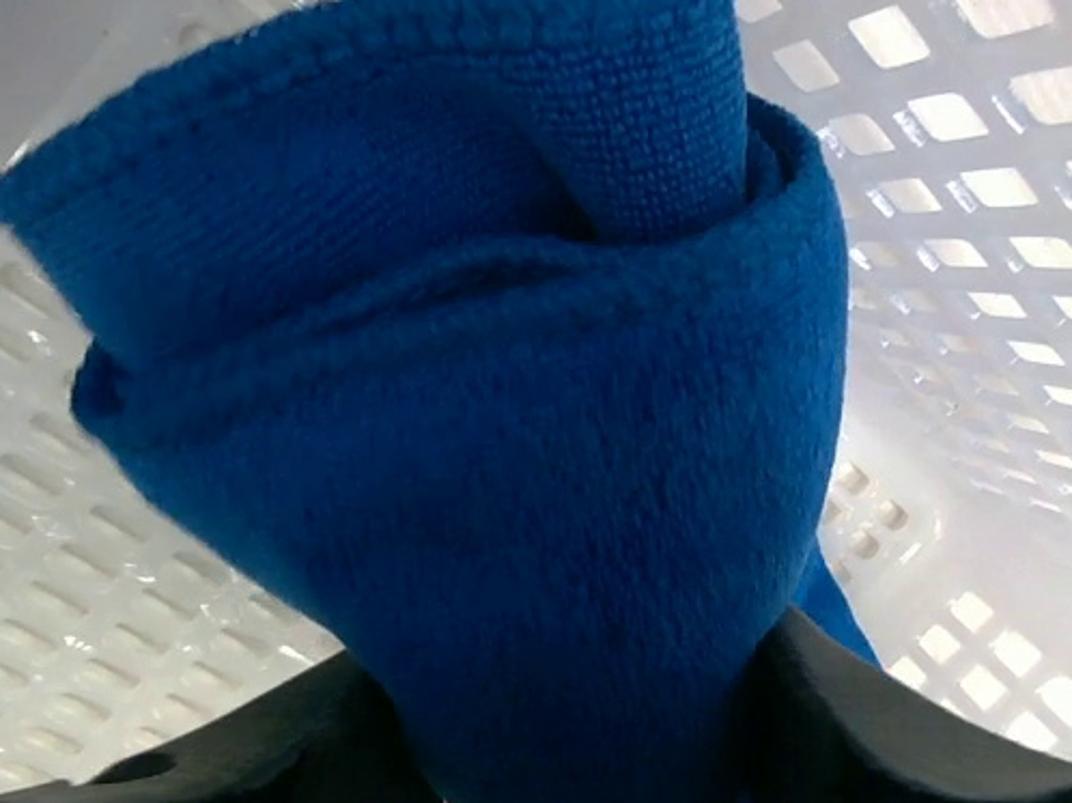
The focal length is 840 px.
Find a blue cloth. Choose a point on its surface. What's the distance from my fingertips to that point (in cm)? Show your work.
Where the fingertips would meet: at (602, 585), depth: about 14.8 cm
Blue cloth: at (450, 272), depth: about 6.4 cm
Forward = object depth - fingertip depth = 6.4 - 14.8 = -8.4 cm
Right of the fingertips: about -0.7 cm
Down from the fingertips: about -3.8 cm
Total distance = sqrt(forward^2 + right^2 + down^2) = sqrt((-8.4)^2 + (-0.7)^2 + (-3.8)^2) = 9.2 cm
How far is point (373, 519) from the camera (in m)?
0.071
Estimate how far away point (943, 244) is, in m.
0.111
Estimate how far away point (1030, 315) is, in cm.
11.3
